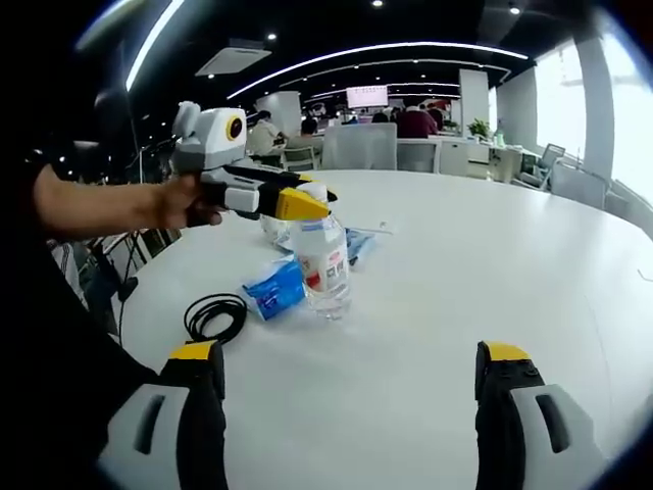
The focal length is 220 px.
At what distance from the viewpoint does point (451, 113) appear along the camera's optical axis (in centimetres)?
426.2

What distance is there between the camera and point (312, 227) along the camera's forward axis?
214 mm

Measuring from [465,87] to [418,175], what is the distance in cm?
511.2

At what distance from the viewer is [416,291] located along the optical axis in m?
0.340

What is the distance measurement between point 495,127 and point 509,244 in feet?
18.512

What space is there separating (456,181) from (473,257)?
1.982 feet

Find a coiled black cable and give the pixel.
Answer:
[216,315]

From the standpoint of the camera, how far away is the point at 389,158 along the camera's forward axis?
3.753 feet

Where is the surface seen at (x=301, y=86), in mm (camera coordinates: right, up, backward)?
(-1183, 4545, -4635)

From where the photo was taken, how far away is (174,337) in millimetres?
284

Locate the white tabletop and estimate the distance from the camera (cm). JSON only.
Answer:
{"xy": [459, 276], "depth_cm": 35.3}

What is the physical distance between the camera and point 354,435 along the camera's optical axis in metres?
0.166

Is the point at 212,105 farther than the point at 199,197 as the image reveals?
Yes

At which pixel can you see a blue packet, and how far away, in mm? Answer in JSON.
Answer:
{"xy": [273, 290], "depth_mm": 333}

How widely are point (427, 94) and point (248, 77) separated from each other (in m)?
4.649

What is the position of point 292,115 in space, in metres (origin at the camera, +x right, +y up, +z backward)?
(-1.354, 3.511, -4.743)

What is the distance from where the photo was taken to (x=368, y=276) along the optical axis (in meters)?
0.386

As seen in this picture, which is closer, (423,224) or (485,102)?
(423,224)

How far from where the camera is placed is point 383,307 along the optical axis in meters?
0.320

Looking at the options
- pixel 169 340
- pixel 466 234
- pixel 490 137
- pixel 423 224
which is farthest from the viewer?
pixel 490 137
